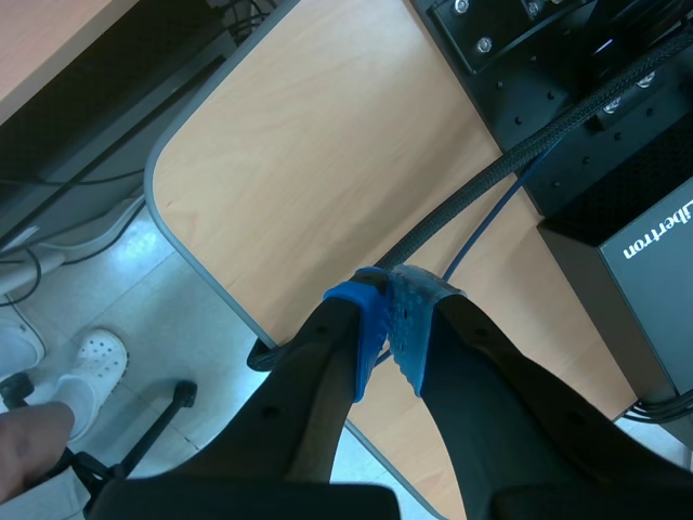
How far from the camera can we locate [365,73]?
301 millimetres

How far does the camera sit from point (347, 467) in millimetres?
1281

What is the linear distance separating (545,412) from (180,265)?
1064 millimetres

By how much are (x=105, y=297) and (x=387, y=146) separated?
0.963 metres

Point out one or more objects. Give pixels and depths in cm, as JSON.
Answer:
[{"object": "black box", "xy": [639, 228], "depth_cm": 27.8}, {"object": "wooden desk", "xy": [325, 163], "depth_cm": 31.5}, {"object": "white shoe", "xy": [92, 363], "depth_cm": 99.3}]

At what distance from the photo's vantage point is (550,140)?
0.289m

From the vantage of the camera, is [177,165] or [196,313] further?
[196,313]

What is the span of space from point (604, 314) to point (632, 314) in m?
0.047

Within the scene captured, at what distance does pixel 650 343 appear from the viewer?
0.307 metres

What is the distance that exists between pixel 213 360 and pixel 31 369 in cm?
44.7

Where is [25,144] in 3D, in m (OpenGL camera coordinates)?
(-0.309, 0.119, -0.401)

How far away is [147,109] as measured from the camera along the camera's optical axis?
486 mm

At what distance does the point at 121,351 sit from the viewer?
1033 millimetres

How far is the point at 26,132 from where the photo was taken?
39.1 cm

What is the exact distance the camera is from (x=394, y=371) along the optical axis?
371 millimetres

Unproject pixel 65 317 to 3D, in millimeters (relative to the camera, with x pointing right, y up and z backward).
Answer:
(-696, -120, -1032)

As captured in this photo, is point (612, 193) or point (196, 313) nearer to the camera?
point (612, 193)

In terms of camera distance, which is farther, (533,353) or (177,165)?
(533,353)
